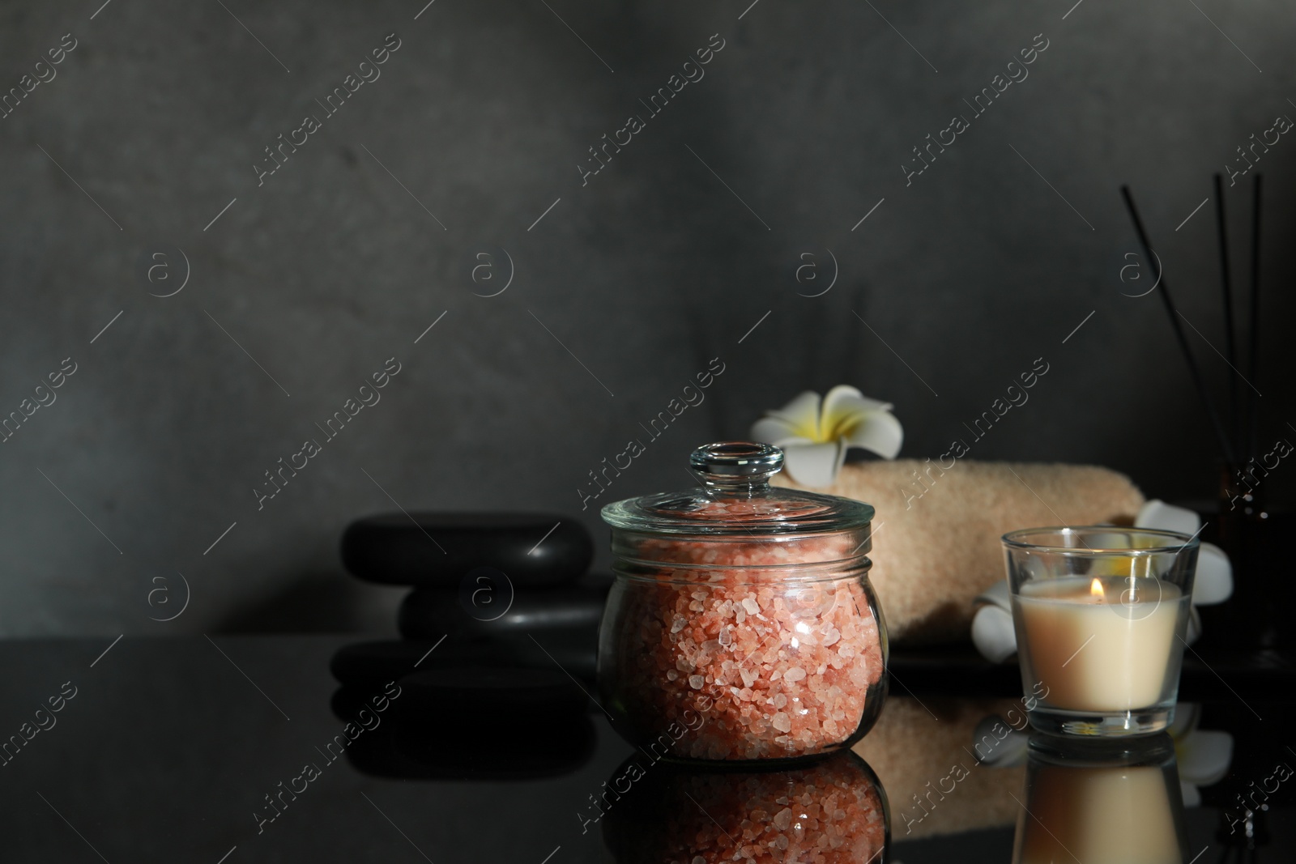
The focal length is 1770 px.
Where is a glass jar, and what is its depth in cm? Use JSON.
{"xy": [740, 615], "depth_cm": 61.3}
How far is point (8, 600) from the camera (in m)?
1.00
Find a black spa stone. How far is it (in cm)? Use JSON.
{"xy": [466, 546], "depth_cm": 85.5}
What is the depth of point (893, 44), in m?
0.97
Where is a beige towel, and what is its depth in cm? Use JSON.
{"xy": [963, 529], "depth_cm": 81.4}
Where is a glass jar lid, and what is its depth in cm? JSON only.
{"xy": [738, 499], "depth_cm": 63.9}
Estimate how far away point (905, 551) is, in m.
0.80
